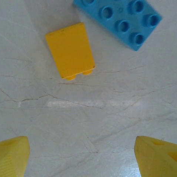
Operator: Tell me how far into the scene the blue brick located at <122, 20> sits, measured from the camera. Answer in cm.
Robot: About 11 centimeters
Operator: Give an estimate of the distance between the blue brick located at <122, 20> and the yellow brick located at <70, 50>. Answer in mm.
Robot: About 44 millimeters
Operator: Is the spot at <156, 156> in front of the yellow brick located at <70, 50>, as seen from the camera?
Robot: Yes
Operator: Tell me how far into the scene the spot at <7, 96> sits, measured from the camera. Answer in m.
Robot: About 0.14 meters
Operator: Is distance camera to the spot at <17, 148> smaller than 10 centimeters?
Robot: Yes
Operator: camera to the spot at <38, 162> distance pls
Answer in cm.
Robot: About 18 centimeters
